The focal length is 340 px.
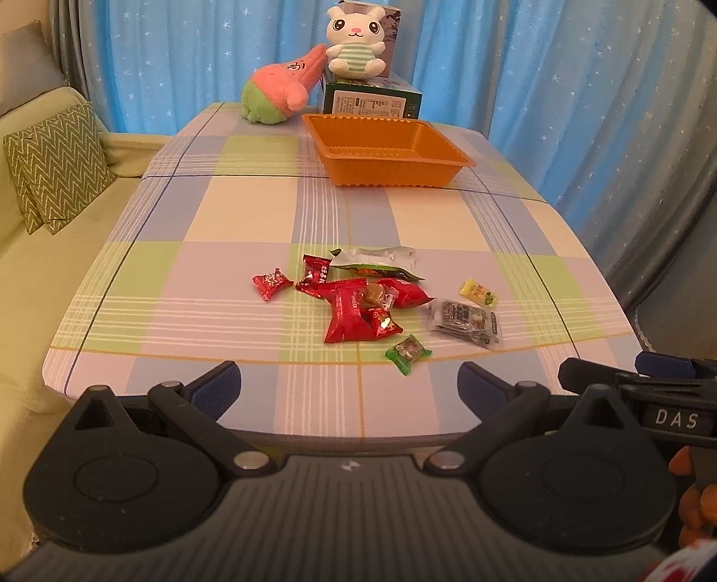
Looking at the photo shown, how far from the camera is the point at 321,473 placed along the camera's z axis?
5.6 cm

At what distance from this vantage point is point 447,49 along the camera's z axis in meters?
0.816

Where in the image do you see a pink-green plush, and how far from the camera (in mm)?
(280, 91), 636 mm

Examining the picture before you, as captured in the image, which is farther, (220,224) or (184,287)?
(220,224)

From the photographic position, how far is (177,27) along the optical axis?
0.813 meters

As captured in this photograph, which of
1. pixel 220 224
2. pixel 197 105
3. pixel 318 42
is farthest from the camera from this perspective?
pixel 197 105

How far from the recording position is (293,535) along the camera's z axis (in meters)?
0.041

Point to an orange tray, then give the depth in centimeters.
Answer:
(403,172), 52.8 centimeters

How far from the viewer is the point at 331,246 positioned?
1.444 ft

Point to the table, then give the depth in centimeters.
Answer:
(242,210), 46.7 centimeters

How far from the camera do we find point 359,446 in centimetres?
27.0

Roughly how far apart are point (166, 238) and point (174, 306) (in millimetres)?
126

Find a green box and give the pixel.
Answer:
(371, 100)

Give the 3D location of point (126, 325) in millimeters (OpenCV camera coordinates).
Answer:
(-244, 46, 306)

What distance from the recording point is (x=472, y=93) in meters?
0.863

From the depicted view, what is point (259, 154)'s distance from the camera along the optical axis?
1.936 ft

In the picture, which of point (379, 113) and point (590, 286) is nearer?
point (590, 286)

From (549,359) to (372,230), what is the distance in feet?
0.983

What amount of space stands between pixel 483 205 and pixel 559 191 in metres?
0.737

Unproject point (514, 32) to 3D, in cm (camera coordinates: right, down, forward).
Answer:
(48.8, -73.9, 69.0)

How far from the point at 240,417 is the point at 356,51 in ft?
2.245

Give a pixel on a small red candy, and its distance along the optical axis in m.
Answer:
(268, 283), 0.360 m

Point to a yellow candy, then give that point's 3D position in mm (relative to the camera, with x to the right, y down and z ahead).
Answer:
(478, 293), at (162, 12, 399)
